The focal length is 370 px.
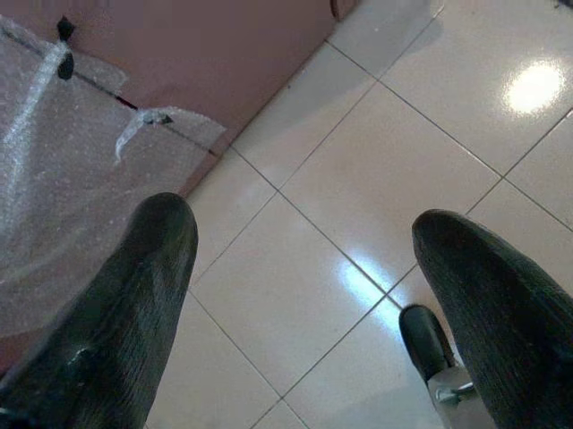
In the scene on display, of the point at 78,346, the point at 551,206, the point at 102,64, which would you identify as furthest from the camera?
the point at 551,206

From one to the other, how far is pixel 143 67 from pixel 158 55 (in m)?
0.023

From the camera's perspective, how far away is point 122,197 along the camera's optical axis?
549 millimetres

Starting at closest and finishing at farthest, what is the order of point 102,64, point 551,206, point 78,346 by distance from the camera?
point 78,346
point 102,64
point 551,206

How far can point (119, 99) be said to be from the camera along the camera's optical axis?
1.413 feet

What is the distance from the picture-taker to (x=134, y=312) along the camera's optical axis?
0.207 feet

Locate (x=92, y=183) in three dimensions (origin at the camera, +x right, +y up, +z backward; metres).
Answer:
(-0.254, 0.039, -0.472)

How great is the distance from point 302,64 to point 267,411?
70.1cm

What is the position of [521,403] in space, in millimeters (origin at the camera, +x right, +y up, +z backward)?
(41, -33, -64)

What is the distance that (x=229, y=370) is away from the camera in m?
0.752

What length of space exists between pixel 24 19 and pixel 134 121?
0.166 meters

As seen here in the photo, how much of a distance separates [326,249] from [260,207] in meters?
0.161

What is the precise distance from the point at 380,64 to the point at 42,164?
59.2 centimetres

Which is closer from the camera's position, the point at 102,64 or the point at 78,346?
the point at 78,346

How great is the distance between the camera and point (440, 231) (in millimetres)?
91

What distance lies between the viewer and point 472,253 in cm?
7.9

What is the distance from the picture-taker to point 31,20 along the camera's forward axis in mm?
309

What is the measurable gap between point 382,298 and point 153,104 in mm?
498

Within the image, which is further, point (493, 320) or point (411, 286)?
point (411, 286)

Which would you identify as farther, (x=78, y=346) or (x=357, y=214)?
(x=357, y=214)

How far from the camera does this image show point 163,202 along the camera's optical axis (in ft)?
0.309

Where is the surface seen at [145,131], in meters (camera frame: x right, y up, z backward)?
(-0.193, 0.111, -0.491)

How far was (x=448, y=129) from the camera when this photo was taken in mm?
663
